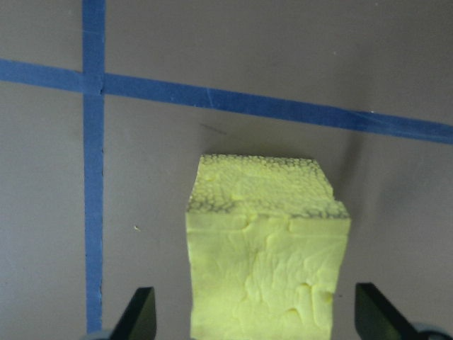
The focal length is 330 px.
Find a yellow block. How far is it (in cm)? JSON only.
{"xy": [268, 248], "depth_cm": 11.9}
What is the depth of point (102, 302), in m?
0.209
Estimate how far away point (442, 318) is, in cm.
21.1
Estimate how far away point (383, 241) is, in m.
0.189
